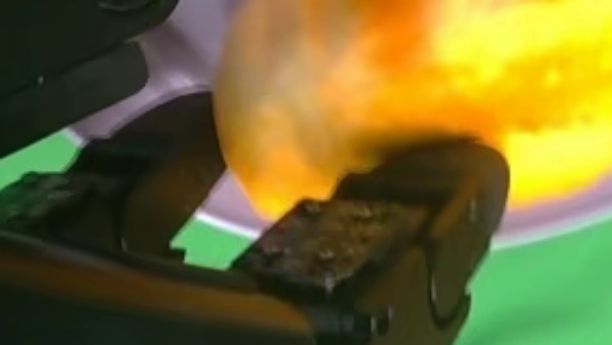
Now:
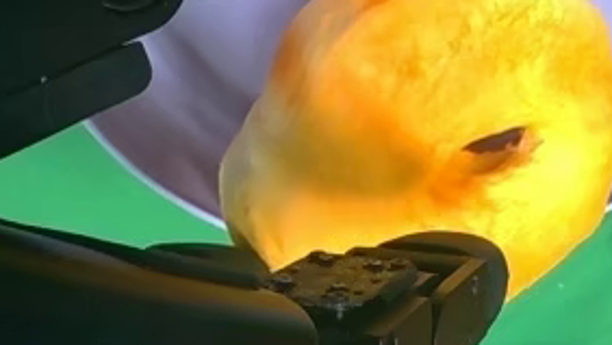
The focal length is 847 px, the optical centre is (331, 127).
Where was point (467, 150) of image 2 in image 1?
moved
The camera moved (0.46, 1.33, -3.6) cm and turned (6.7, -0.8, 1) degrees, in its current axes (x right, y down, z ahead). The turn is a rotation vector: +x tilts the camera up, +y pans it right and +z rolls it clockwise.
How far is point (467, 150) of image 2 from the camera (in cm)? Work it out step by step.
Same point in image 1: it moved, so can't triangulate
Estimated depth ≈ 18.9 cm
